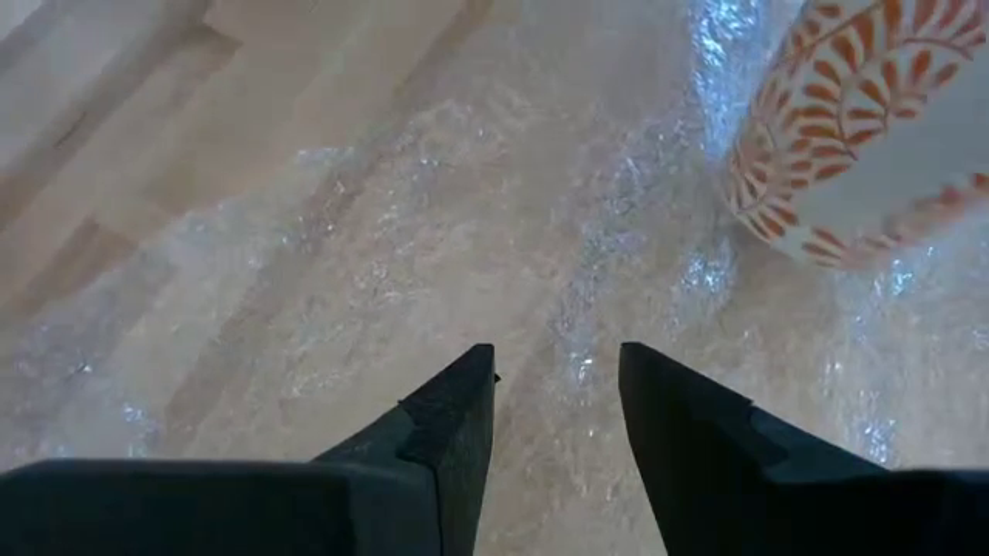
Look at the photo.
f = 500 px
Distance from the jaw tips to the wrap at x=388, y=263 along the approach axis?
That'd be 94 millimetres.
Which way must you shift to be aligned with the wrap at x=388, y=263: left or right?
My answer: left.
